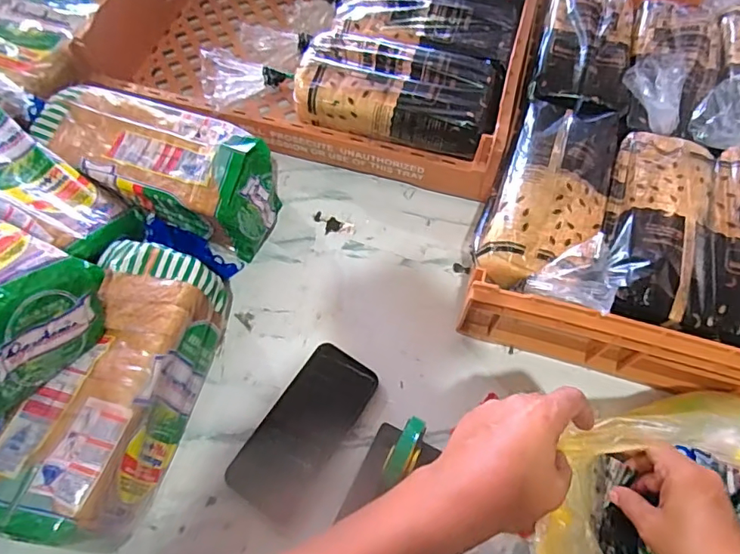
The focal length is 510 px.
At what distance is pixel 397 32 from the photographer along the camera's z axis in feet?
2.080

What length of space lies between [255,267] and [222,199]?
0.342 ft

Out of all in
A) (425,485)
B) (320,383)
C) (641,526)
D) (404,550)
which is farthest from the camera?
(320,383)

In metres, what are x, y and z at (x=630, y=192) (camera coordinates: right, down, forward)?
(0.275, -0.089, 0.513)

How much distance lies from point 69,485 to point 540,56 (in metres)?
0.661

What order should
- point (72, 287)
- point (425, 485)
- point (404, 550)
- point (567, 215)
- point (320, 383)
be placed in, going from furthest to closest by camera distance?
point (320, 383) > point (567, 215) > point (72, 287) > point (425, 485) > point (404, 550)

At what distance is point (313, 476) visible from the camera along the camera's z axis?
0.537 metres

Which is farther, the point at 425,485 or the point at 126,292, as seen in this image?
the point at 126,292

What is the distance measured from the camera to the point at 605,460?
466 millimetres

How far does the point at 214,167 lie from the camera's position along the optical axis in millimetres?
559

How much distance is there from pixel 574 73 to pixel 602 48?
0.055 m

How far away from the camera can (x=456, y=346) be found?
0.584 metres

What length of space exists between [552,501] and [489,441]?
2.06 inches

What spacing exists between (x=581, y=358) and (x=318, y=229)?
349mm

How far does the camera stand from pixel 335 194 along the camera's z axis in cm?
67.8

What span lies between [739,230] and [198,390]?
594mm

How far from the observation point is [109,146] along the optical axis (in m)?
0.591

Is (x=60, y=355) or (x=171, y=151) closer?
(x=60, y=355)

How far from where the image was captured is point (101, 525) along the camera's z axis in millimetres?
460

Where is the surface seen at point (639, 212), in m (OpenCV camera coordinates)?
(0.273, -0.066, 0.492)

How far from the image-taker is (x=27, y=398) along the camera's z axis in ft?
1.541

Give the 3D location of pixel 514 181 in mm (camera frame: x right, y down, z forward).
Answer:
(154, -102, 525)

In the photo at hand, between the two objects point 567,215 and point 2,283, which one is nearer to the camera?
point 2,283
